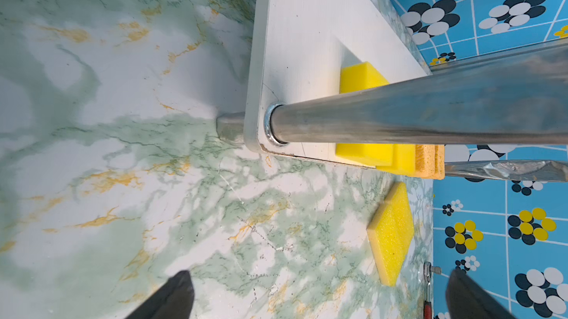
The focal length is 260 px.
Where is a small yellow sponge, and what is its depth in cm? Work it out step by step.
Pixel: (391, 225)
Edges: (377, 267), (406, 189)
Size in the image = √((406 - 377)² + (267 - 189)²) = 83 px
Real size ≈ 16.0 cm
Distance = focal length · real size / size in the image = 260 · 16.0 / 83 = 50.1 cm
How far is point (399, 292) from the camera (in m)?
0.53
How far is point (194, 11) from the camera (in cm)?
21.0
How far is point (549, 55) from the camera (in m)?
0.10
